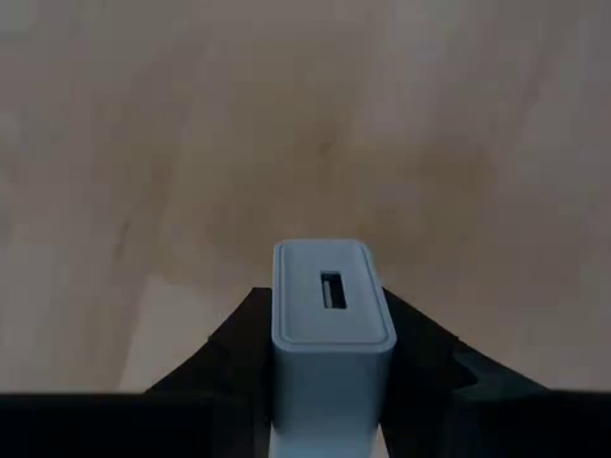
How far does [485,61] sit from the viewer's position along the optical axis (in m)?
0.112

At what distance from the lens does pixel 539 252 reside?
4.93 inches

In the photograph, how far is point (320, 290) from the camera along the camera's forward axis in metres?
0.094

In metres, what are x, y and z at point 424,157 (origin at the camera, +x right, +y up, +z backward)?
(0.033, 0.020, -0.117)

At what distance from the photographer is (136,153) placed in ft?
0.365

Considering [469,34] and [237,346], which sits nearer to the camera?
[237,346]

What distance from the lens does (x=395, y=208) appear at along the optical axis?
0.120 metres

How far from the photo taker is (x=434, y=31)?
10.9cm

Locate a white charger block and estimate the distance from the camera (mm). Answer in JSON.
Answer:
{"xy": [332, 295], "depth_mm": 95}

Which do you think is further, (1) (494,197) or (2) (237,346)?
(1) (494,197)

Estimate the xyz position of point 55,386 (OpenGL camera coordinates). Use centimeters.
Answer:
(-8.1, -5.1, -12.6)

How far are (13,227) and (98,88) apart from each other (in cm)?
4.8

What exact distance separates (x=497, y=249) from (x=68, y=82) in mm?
129

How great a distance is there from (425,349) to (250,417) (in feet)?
0.105

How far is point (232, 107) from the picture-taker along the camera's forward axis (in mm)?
110

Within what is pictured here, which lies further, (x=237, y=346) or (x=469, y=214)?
(x=469, y=214)

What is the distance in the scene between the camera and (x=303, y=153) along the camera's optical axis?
4.50 inches

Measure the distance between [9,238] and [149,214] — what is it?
0.139 feet
